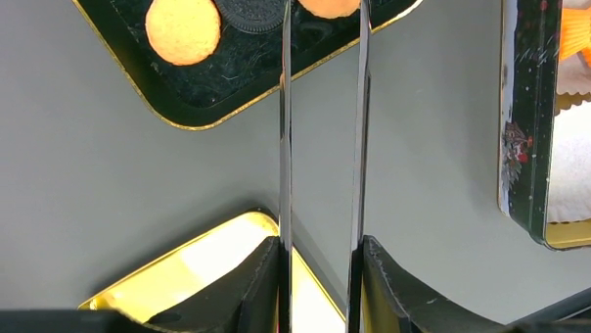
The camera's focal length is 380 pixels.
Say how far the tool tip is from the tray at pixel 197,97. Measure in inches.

about 5.6 inches

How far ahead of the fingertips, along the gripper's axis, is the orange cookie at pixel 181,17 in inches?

about 5.2 inches

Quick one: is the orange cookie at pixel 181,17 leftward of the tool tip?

yes

